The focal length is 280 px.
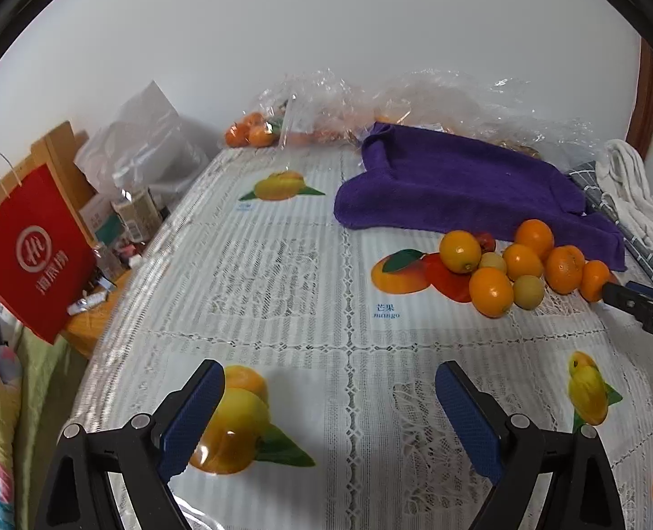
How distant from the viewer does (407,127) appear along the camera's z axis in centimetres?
36.4

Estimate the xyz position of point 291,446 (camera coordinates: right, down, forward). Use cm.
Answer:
(-1.8, 8.7, 11.3)

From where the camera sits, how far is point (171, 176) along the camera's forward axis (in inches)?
16.51

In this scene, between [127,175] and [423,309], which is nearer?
[423,309]

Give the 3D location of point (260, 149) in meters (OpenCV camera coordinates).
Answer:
(-0.097, -0.172, 0.378)

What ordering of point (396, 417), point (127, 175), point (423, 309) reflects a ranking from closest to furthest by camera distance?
point (396, 417) < point (423, 309) < point (127, 175)

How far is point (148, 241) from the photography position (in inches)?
14.42

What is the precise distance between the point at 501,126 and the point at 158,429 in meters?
0.548

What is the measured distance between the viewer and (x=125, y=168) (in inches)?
11.93

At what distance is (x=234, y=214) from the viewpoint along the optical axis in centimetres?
25.5

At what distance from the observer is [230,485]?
9.6 centimetres

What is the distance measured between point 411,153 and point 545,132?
26.3 centimetres

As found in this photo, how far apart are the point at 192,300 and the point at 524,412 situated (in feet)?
0.756

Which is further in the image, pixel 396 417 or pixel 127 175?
pixel 127 175

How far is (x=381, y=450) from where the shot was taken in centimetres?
11.2

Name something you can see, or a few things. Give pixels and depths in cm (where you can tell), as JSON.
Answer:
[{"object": "fruit-print tablecloth", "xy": [290, 253], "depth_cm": 21.5}, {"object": "purple towel", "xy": [461, 186]}, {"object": "red paper bag", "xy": [32, 253]}]

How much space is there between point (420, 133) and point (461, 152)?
0.231ft

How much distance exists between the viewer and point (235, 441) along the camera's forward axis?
0.351 feet
